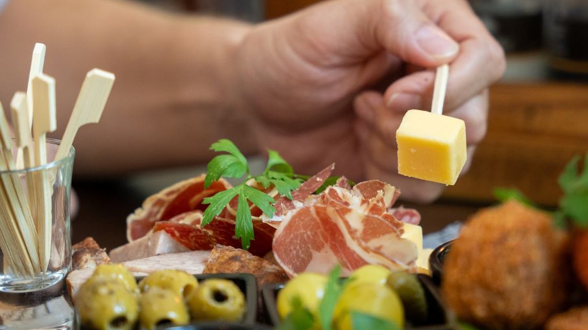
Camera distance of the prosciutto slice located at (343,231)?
Around 67.6 cm.
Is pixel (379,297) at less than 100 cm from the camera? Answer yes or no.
yes
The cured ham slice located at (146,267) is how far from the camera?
About 69.3 cm.
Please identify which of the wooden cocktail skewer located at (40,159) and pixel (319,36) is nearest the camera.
I'd say the wooden cocktail skewer located at (40,159).
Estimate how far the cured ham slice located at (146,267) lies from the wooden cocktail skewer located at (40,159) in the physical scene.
roughly 7.4 cm
